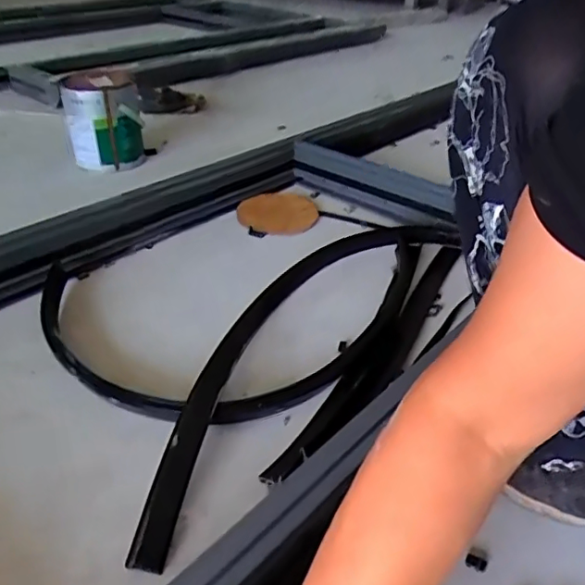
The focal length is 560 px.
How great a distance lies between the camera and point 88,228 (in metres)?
0.856

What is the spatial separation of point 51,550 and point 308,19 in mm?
2440

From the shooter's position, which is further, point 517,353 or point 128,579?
point 128,579

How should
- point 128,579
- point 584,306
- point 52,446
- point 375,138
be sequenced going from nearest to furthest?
1. point 584,306
2. point 128,579
3. point 52,446
4. point 375,138

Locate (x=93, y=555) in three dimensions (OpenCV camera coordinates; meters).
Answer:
(-0.171, 0.227, 0.485)

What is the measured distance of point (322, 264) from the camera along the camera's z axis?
889 millimetres

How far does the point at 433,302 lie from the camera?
0.832 meters

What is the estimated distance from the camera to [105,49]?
2.024 meters

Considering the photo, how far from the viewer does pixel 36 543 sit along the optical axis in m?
0.488

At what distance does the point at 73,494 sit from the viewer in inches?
21.11

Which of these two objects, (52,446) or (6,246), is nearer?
(52,446)

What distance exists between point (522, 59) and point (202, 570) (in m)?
0.385

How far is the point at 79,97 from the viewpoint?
116.5cm

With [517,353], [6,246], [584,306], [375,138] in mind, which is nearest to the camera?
[584,306]

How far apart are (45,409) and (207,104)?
3.888 ft

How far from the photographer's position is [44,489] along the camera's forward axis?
21.12 inches

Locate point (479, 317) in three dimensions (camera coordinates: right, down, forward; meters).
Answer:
(0.105, 0.014, 0.316)

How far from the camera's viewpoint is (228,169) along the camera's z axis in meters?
1.060

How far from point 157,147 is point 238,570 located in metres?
1.166

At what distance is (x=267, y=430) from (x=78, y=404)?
213 millimetres

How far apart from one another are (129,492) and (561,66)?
19.40 inches

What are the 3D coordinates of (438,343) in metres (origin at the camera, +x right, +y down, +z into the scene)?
(0.191, 0.067, 0.740)

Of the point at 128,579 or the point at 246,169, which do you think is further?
the point at 246,169
